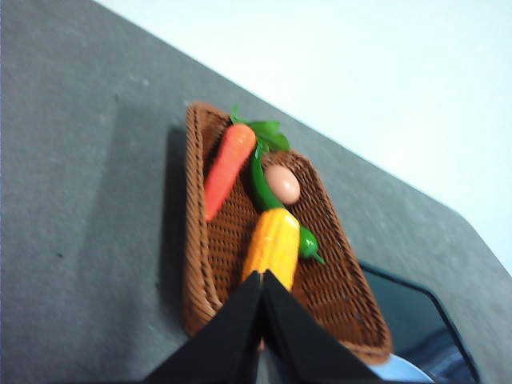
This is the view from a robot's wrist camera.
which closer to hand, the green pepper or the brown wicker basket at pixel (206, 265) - the brown wicker basket
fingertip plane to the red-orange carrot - 26.3 centimeters
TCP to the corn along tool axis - 18.7 centimeters
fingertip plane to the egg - 32.8 centimeters
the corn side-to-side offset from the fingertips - right 0.8 centimeters
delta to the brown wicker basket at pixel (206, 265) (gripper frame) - left 3.9 centimeters, down 6.3 centimeters, forward 11.1 centimeters
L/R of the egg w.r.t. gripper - right
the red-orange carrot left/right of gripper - left
